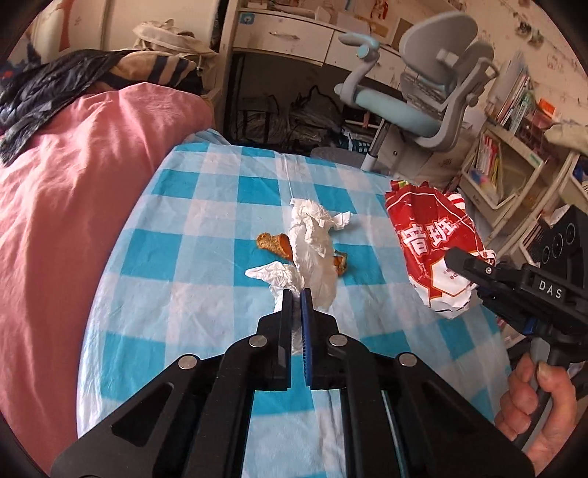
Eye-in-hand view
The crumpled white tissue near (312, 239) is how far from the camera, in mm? 140 millimeters
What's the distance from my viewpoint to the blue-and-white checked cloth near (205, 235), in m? 0.221 meters
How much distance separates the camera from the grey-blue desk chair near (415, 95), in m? 0.522 meters
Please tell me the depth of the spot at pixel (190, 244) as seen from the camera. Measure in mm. 208 millimeters
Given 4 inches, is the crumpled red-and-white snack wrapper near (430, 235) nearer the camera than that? No
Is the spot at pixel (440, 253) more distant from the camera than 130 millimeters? Yes
